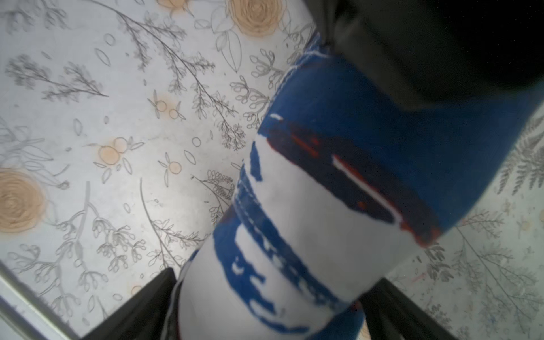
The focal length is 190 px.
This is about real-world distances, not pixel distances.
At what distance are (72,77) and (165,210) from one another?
0.098 m

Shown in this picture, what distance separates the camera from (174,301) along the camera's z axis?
83 millimetres

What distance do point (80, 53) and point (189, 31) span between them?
0.227 feet

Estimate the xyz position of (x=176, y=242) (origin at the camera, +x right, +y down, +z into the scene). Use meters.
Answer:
(-0.069, 0.051, 0.141)

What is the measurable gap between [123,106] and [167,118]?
1.10 inches

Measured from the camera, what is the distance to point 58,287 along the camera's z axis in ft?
0.433

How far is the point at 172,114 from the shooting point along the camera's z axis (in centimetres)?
13.2

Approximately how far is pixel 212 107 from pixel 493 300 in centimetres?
32.5

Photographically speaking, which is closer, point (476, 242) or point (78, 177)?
point (78, 177)

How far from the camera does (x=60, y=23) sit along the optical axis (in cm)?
11.7

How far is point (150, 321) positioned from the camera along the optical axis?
7.6cm

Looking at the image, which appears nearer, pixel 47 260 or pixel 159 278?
pixel 159 278

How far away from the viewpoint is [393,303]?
7.2 cm

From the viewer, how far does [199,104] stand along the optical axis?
13.4 cm

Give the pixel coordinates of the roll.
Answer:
(308, 212)

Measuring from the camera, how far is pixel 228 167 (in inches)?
5.58

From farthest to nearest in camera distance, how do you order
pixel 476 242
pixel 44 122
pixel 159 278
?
pixel 476 242
pixel 44 122
pixel 159 278

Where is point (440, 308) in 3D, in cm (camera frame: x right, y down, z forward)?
(16.8, 12.6, 18.6)
